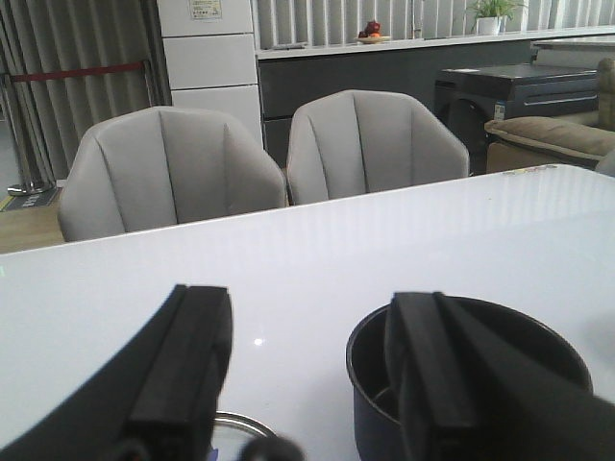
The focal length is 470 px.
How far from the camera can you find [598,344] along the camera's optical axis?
493 mm

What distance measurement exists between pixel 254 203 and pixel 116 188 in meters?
0.303

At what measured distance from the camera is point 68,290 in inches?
25.92

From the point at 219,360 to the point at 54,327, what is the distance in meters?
0.573

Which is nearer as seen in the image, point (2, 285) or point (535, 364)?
point (535, 364)

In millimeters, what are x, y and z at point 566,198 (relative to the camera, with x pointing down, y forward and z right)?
(-20, 880, 478)

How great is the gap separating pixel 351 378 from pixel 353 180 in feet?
3.101

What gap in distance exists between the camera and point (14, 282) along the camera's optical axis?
685mm

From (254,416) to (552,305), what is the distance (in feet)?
1.219

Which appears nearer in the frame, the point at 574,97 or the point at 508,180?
the point at 508,180

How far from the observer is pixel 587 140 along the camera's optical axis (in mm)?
1544

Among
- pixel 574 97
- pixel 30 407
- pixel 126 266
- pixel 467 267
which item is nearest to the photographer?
pixel 30 407

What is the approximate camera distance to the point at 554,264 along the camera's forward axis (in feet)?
2.149

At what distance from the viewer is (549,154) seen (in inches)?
65.61

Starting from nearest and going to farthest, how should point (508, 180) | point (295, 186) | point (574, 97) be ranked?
point (508, 180) < point (295, 186) < point (574, 97)

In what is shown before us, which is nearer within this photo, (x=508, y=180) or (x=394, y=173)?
(x=508, y=180)

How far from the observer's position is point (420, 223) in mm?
813

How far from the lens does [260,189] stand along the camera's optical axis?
1.092 meters

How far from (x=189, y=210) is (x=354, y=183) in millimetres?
430

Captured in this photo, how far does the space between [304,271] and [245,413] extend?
27.0cm

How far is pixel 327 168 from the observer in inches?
47.60

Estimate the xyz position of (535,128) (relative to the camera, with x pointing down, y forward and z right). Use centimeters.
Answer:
(-30.1, 176.4, 84.5)

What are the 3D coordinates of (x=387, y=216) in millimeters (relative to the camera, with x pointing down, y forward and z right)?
(13, 848, 143)
